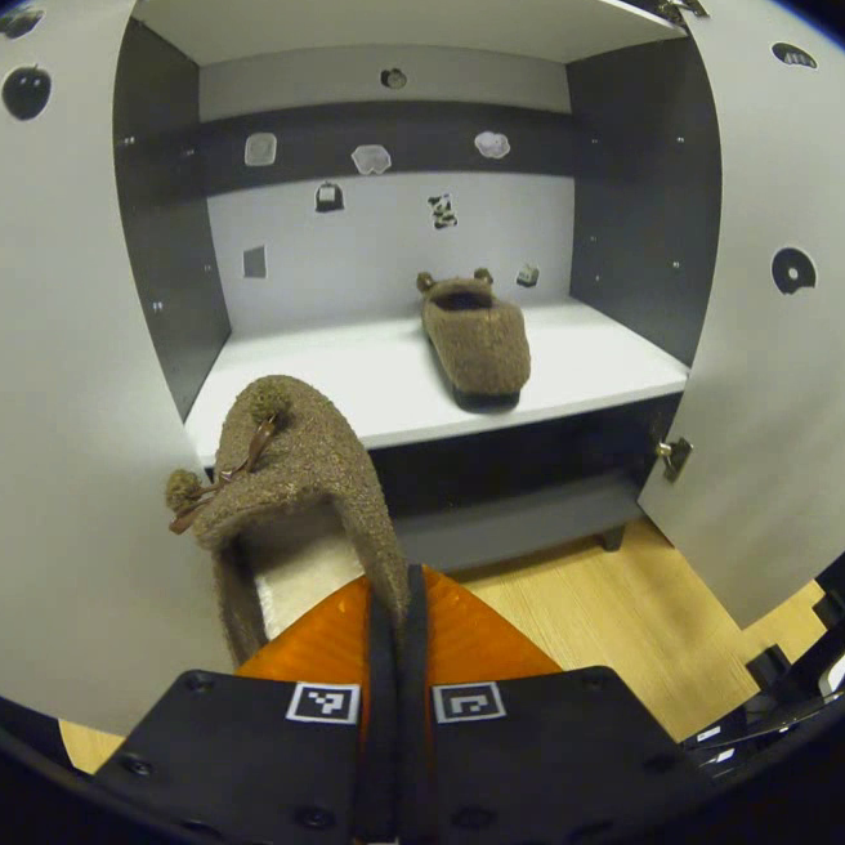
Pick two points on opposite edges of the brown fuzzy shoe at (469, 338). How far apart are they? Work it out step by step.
Physical size ≈ 7.3 cm
Edge pixels: (433, 345), (525, 329)
Size in the image = √((525 − 433)² + (345 − 329)²) = 93 px
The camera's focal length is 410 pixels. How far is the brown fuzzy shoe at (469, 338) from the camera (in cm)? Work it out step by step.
Distance = focal length × physical size / size in the image = 410 × 7.3 / 93 = 32.2 cm
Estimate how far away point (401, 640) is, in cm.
9.0
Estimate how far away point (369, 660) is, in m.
0.08
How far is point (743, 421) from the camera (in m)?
0.27
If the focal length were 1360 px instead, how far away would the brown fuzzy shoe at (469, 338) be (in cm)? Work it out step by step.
Distance = focal length × physical size / size in the image = 1360 × 7.3 / 93 = 106.8 cm
